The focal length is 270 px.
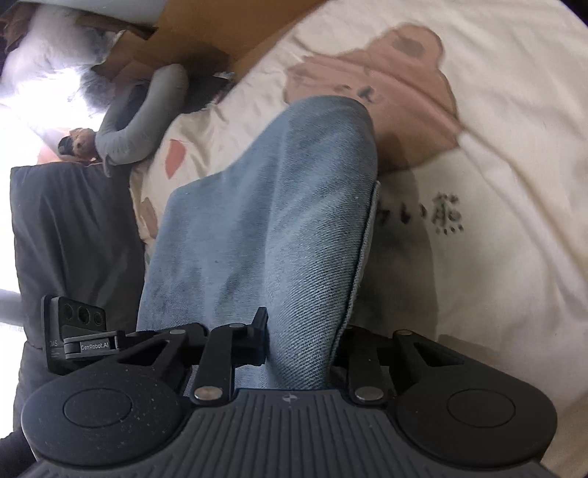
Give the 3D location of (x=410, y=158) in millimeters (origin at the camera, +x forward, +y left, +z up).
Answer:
(165, -79, 64)

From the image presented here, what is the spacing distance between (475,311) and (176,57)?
70.5cm

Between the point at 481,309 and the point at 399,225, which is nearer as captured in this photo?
the point at 481,309

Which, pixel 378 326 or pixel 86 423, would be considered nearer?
pixel 86 423

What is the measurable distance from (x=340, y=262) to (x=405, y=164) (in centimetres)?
11.0

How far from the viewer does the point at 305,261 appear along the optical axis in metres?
0.104

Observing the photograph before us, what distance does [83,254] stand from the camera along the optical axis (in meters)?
0.537

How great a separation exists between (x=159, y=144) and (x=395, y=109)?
20.37 inches

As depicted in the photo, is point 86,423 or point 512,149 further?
point 512,149

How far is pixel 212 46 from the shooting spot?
1.518 ft

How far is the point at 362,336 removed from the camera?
0.297 feet

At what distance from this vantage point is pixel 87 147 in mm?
560

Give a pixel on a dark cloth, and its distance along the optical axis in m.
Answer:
(74, 239), 0.523 m

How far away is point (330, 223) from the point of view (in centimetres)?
10.4

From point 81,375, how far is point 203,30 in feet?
2.044

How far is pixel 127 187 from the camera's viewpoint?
0.577 m

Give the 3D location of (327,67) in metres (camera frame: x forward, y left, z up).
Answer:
(0.238, -0.037, 0.194)

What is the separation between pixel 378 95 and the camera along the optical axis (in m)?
0.187
